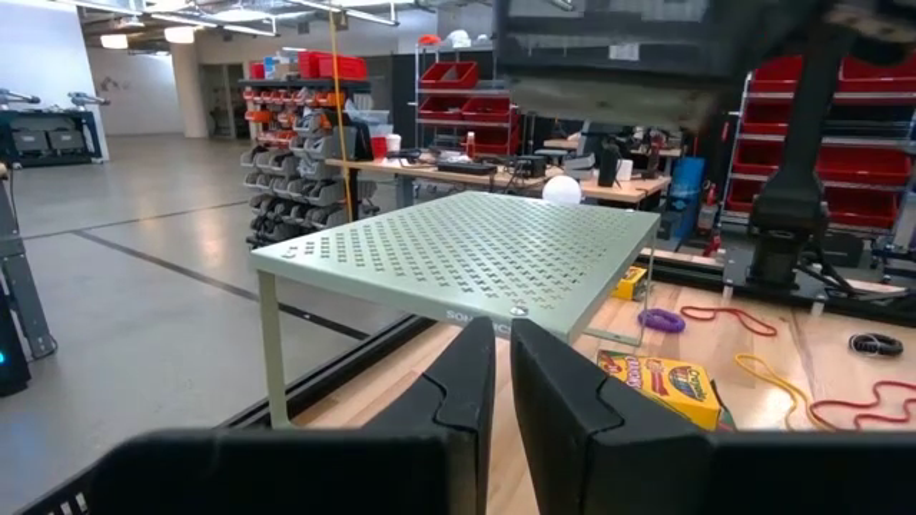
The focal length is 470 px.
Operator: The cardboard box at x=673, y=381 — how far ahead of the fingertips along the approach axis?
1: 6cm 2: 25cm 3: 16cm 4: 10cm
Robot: 2
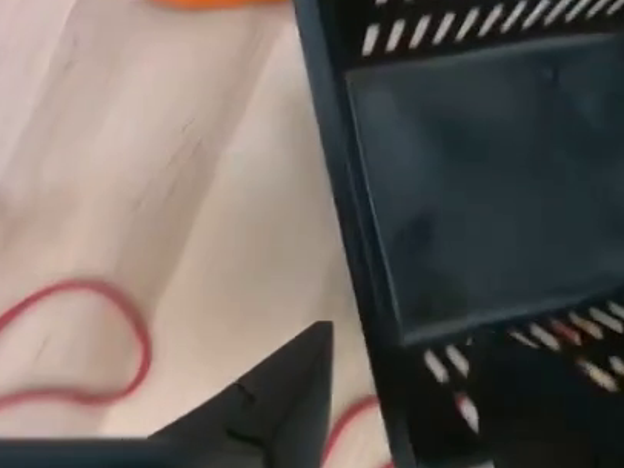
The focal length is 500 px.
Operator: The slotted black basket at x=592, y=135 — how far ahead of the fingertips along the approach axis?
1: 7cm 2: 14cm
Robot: 1
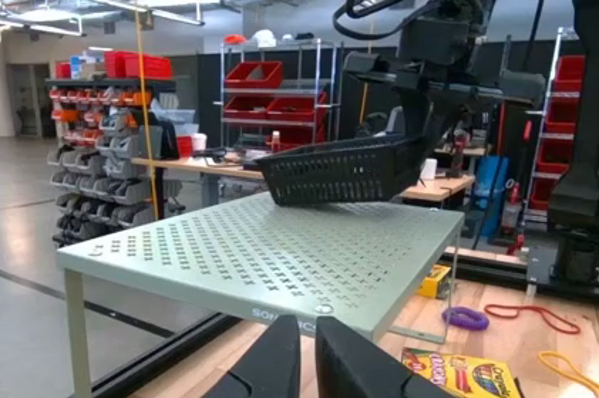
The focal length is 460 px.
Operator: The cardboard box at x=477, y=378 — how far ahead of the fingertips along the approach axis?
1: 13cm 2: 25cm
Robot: 2
